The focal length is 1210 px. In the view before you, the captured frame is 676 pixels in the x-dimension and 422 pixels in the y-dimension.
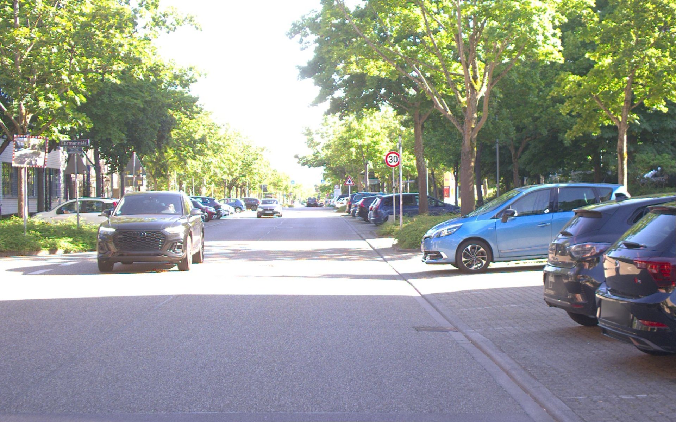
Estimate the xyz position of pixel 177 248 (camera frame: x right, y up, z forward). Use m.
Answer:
(-3.24, -0.84, 24.68)

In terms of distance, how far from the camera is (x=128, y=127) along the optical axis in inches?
1862

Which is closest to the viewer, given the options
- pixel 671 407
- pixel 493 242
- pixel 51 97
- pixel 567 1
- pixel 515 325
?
pixel 671 407

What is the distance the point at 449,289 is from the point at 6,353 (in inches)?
375

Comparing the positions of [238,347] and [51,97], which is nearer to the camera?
[238,347]

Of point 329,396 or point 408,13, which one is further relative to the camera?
point 408,13

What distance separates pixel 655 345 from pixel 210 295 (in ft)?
33.5

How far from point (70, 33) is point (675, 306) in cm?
2820

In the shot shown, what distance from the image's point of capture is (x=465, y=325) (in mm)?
14658

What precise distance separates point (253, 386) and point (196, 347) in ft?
8.74

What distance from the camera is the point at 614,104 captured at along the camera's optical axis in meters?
34.8

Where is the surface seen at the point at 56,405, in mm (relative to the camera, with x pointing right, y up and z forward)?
(-2057, -1456, 8895)

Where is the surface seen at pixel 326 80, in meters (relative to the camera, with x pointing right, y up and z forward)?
(-0.37, 4.80, 45.88)

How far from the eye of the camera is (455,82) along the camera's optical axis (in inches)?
1584

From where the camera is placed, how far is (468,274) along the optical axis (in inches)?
910

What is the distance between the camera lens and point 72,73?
3598cm

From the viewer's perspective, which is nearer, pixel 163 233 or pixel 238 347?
pixel 238 347

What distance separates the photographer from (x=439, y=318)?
1581cm

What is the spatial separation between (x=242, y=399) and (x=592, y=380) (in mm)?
2935

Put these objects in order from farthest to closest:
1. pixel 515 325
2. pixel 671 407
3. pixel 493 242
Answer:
1. pixel 493 242
2. pixel 515 325
3. pixel 671 407

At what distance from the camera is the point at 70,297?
61.2 feet

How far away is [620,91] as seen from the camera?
3422 centimetres

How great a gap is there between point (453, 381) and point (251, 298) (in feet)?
27.3
